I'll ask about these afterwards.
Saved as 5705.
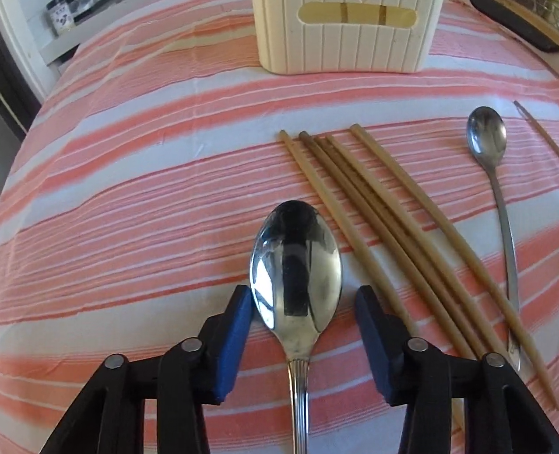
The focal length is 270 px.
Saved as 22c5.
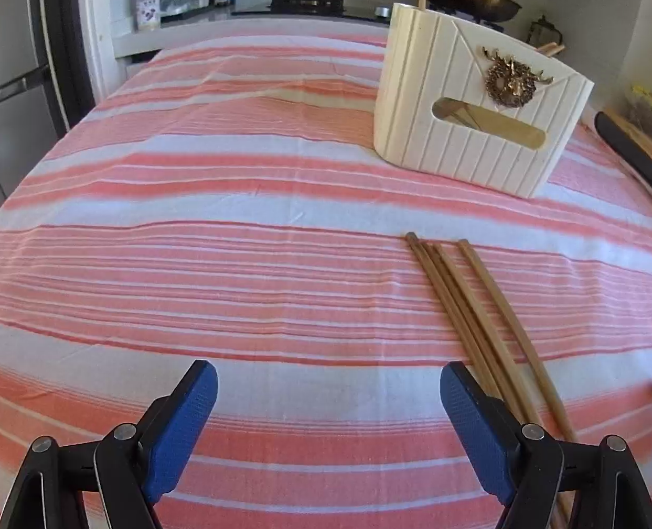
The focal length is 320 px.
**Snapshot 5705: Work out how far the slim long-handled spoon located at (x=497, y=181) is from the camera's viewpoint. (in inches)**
I'd say 5.4 inches.

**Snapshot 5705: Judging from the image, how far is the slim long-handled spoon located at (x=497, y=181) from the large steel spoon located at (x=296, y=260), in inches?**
About 5.9 inches.

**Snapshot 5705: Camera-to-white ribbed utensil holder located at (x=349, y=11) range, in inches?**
Maybe 5.8 inches.

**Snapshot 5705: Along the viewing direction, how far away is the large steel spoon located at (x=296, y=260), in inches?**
About 4.3 inches from the camera.

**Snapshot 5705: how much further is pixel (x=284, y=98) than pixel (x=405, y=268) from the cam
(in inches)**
2.6 inches.

